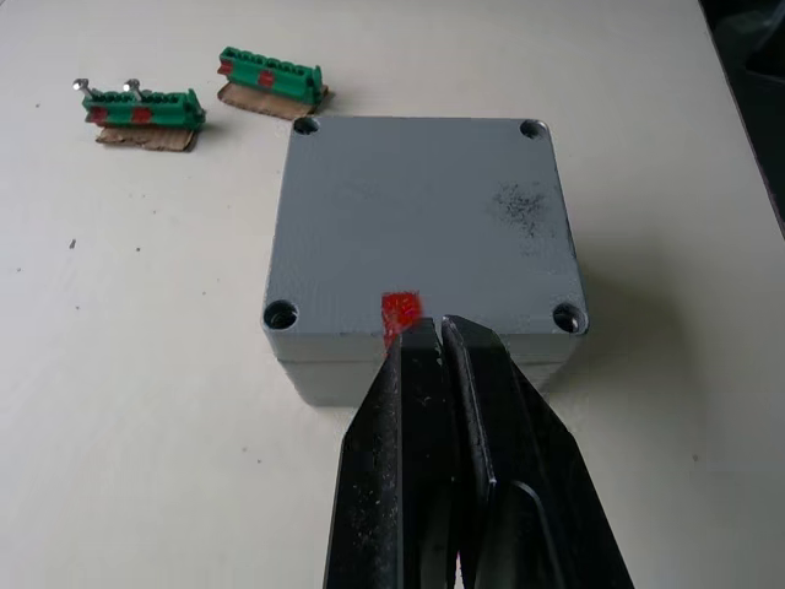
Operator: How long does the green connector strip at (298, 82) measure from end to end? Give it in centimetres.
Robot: Estimated 4.8 centimeters.
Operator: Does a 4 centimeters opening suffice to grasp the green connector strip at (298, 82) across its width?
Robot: yes
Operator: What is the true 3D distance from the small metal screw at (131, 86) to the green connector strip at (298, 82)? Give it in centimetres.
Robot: Somewhere around 7.0 centimeters.
